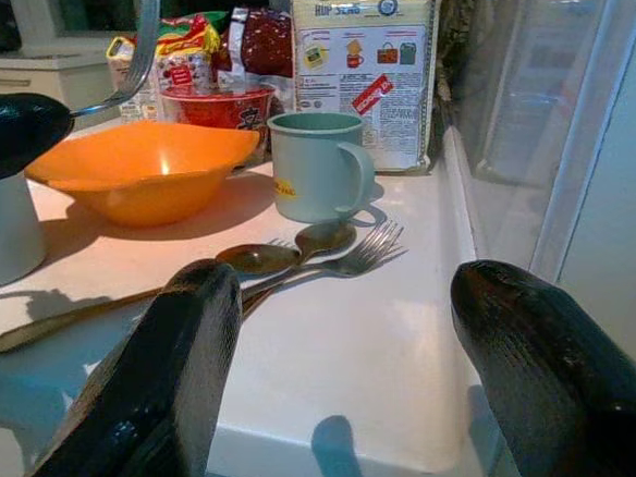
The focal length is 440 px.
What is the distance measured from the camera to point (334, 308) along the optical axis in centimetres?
26.3

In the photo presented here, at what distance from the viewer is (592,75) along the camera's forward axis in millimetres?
106

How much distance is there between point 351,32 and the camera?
428mm

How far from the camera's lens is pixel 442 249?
1.037ft

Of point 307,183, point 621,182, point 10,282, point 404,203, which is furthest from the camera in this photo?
point 404,203

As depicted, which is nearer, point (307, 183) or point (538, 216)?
point (538, 216)

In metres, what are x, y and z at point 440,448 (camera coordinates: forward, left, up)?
(0.174, -0.049, -0.083)

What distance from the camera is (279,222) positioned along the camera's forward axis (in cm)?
37.5

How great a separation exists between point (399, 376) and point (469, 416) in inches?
1.95

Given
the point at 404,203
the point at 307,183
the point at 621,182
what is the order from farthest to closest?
the point at 404,203 → the point at 307,183 → the point at 621,182

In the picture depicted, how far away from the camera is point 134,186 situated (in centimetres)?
30.3

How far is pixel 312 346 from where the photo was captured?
0.232 meters

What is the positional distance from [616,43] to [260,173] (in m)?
0.420

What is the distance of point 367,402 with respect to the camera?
198mm

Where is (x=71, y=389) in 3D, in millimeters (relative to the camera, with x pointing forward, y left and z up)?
(206, 117, -71)

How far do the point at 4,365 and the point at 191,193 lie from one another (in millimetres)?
166

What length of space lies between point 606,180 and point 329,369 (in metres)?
0.149

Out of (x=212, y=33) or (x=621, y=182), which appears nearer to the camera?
(x=621, y=182)

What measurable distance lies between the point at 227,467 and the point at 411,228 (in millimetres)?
227

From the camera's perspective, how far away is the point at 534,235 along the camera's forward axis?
0.445 feet

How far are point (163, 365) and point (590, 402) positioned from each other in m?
0.059

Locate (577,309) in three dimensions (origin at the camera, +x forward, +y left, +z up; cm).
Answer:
(7.4, -4.3, -1.2)

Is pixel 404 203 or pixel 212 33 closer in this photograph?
pixel 404 203
